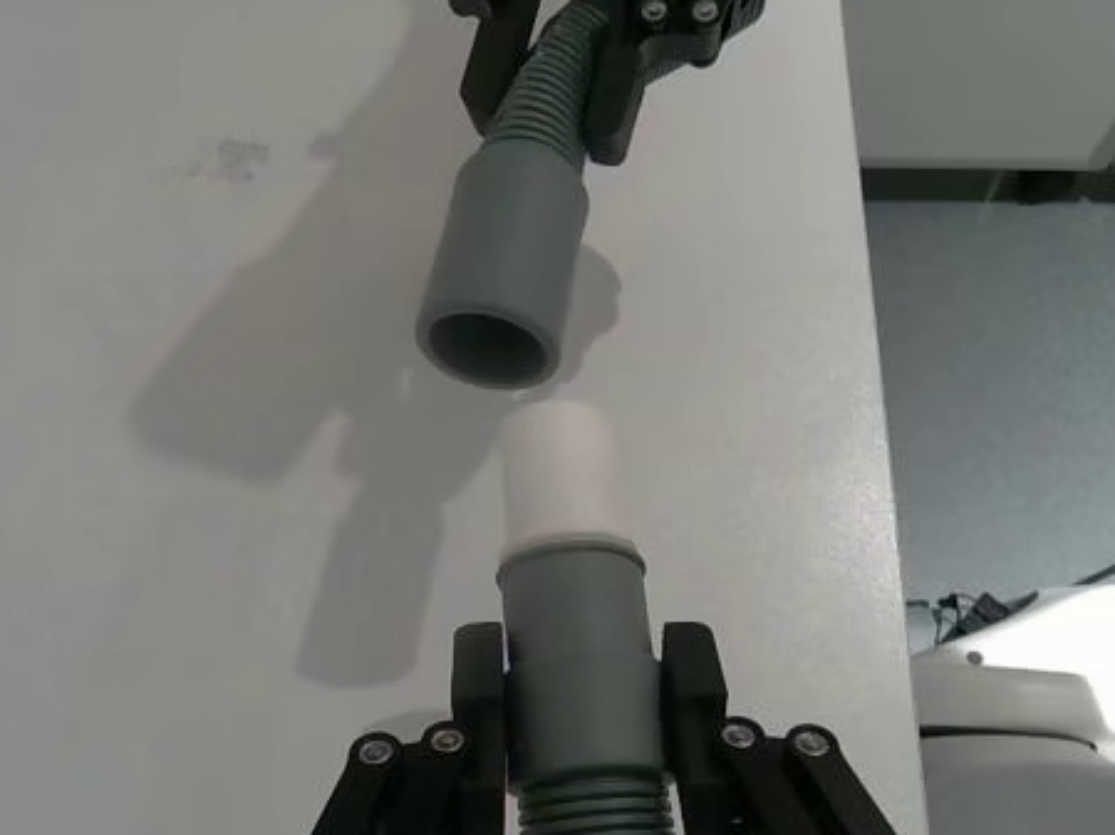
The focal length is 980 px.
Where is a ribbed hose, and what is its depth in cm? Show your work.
Pixel: (605, 816)
Edges: (521, 821), (670, 815)
Span in pixels = sqrt((670 - 521)**2 + (821 - 815)**2) = 149 px
Real span ~ 2.3 cm
Depth = focal length * real span / span in pixels = 980 * 2.3 / 149 = 15.1 cm
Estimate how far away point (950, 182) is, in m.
1.10
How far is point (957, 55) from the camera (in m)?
0.92
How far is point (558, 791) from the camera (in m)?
0.15
